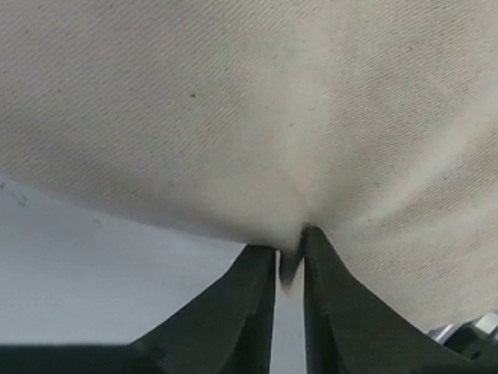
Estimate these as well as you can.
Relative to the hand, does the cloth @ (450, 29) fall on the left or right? From what I can see, right.
